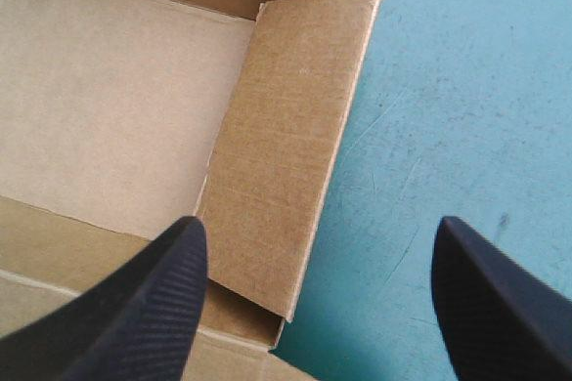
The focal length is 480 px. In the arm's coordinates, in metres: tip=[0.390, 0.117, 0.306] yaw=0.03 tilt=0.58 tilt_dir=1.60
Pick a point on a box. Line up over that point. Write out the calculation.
Box: at (183, 49)
Spot straight below the gripper: (313, 242)
Error right in the image ≈ -0.100 m
Error up in the image ≈ 0.139 m
Image right, in the arm's axes = (cos(yaw), sin(yaw)) = (cos(0.03), sin(0.03)) = (1.000, 0.030)
Image up, in the arm's axes = (-sin(yaw), cos(yaw)) = (-0.030, 1.000)
Move = error right · image right + error up · image up = -0.100 · (1.000, 0.030) + 0.139 · (-0.030, 1.000) = (-0.104, 0.136) m
New position = tip + move = (0.390, 0.117) + (-0.104, 0.136) = (0.286, 0.253) m
Distance to move = √((-0.104)² + 0.136²) = 0.171 m
Lined up before the move (within 0.02 m)? 0.171 ≥ 0.02, so no
